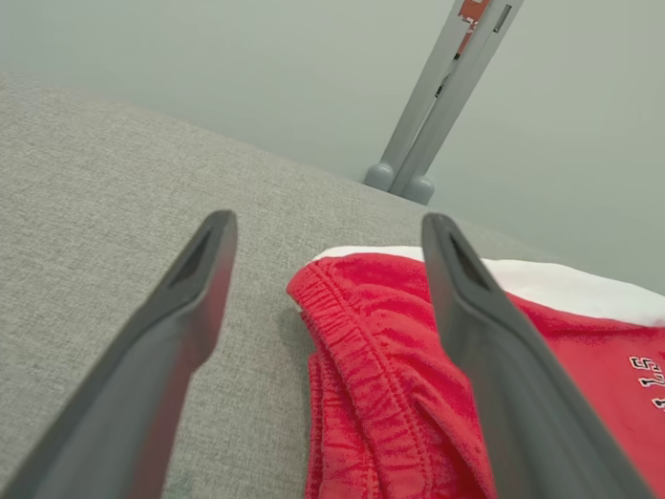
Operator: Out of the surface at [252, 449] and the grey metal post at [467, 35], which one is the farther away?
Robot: The grey metal post at [467, 35] is farther.
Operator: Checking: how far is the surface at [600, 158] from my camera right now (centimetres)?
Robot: Its depth is about 66.9 cm.
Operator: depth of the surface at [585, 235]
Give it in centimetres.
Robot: The depth is 75.6 cm.
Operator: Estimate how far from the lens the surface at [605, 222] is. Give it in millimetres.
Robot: Close to 737 mm.
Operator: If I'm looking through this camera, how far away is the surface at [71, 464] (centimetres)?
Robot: Somewhere near 5.7 cm.
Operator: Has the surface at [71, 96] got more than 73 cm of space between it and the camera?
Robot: No
